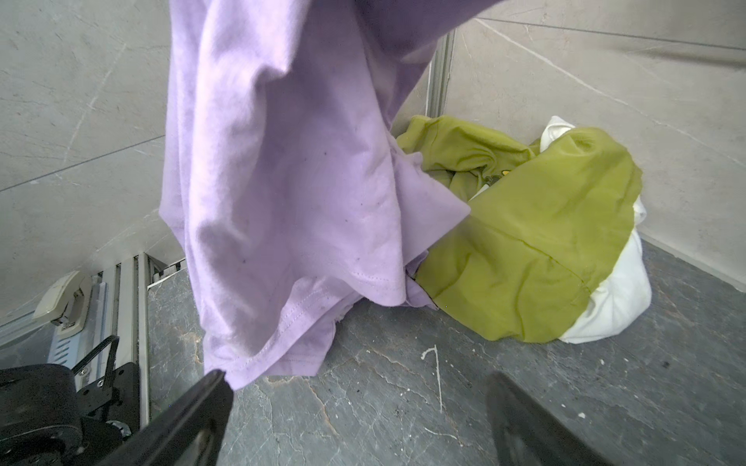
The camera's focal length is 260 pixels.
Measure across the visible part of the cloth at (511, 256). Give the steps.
True size ≈ 25.4 cm
Opposite edges: (505, 336), (520, 143)
Apparent size = √((520 - 505)² + (336 - 143)²) = 194 px
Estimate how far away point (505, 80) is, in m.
0.52
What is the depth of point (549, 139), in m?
0.40
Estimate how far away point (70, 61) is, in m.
0.34
